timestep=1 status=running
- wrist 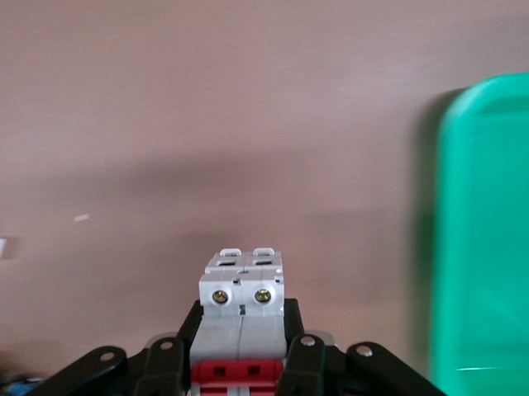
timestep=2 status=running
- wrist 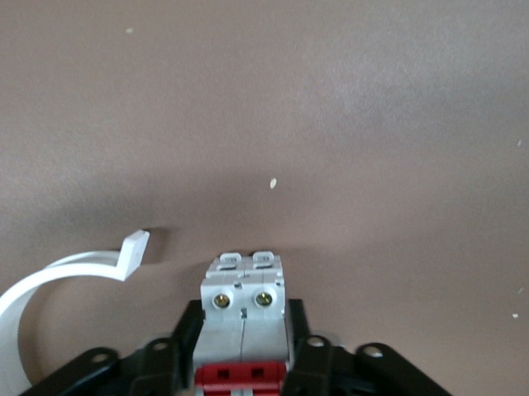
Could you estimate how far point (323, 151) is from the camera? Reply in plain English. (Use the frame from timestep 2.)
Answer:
I'd estimate 0.165 meters.
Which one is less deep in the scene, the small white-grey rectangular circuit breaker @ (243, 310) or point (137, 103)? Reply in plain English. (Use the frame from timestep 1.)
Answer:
Looks like the small white-grey rectangular circuit breaker @ (243, 310).
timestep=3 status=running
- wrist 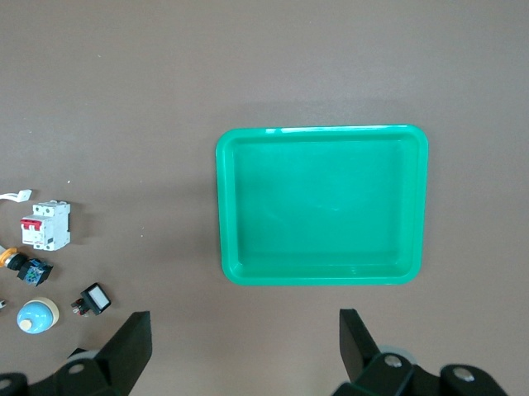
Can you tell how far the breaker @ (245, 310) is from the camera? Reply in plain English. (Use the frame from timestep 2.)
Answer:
It's 0.135 meters away.
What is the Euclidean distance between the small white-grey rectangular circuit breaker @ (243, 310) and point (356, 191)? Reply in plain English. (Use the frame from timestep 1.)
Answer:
Roughly 0.144 meters in a straight line.
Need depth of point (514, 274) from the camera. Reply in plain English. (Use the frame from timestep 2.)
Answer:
About 0.176 meters from the camera.
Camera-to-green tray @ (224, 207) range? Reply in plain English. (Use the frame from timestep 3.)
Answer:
I'd say 0.528 meters.
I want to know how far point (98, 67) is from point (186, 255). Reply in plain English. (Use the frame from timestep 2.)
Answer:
About 0.105 meters, straight-line.
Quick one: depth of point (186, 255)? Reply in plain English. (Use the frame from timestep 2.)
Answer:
Close to 0.173 meters.
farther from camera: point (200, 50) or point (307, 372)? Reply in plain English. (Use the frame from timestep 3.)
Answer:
Point (307, 372) is the more distant one.
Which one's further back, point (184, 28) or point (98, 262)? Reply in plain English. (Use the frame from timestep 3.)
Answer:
Point (98, 262) lies farther out.
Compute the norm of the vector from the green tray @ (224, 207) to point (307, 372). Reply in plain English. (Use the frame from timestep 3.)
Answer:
It's about 0.353 meters.
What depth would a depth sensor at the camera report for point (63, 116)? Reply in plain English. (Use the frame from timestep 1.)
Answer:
Looks like 0.238 meters.
